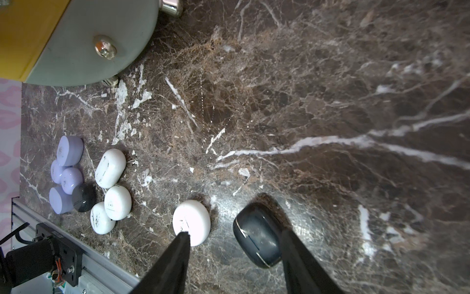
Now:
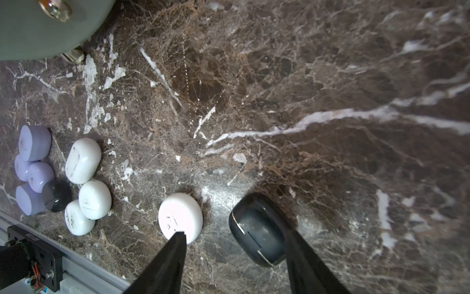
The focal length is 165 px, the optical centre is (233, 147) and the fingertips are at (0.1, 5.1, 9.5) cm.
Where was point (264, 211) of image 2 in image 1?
[263, 219]
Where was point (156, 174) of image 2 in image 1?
[172, 182]
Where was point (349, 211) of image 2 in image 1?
[335, 222]
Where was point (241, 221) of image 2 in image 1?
[243, 227]
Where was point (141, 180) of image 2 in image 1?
[159, 187]
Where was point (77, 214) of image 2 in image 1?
[102, 215]
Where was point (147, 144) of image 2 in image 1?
[166, 156]
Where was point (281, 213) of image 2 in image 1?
[278, 222]
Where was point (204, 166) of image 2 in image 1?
[213, 177]
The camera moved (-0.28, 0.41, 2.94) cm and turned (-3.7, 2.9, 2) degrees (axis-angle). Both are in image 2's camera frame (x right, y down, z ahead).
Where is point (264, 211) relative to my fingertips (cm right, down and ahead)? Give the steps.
Same point in image 1: (263, 219)
Lens distortion: small
Without the rotation = (263, 219) rotated by (3.7, -2.9, -2) degrees = (256, 205)
Parallax in x = 256 - 264 = -8 px, too small to triangulate
Depth by eye ≈ 13.3 cm
Right of the camera ≈ 2.5 cm
Down from the camera ≈ 4.8 cm
From the fingertips = (right, down, depth) - fingertips = (2.5, 4.8, 13.3) - (0.1, 5.1, 9.5) = (2.4, -0.3, 3.8) cm
Between the fingers? no
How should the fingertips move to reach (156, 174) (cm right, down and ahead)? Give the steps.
Same point in image 1: (172, 182)
Lens distortion: small
Without the rotation = (172, 182) rotated by (3.7, -2.9, -2) degrees = (164, 174)
Parallax in x = 164 - 156 = 8 px, too small to triangulate
Depth by eye ≈ 19.7 cm
Right of the camera ≈ -9.1 cm
Down from the camera ≈ 3.0 cm
From the fingertips = (right, down, depth) - fingertips = (-9.1, 3.0, 19.7) - (0.1, 5.1, 9.5) = (-9.2, -2.1, 10.2) cm
Between the fingers? no
